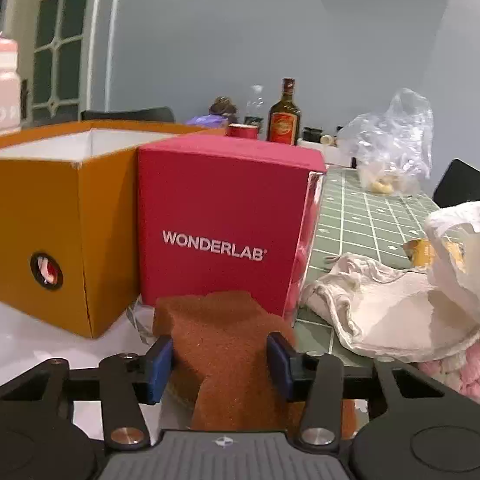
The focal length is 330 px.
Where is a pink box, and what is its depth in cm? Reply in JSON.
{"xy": [228, 212], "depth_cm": 19.2}
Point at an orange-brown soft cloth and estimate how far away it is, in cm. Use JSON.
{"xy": [238, 383], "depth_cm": 13.0}
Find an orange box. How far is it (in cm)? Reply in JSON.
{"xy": [30, 216], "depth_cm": 16.5}
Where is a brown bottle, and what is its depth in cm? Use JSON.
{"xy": [283, 116], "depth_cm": 86.5}
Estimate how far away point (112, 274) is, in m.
0.21
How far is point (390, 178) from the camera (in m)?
0.65
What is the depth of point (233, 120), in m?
1.03
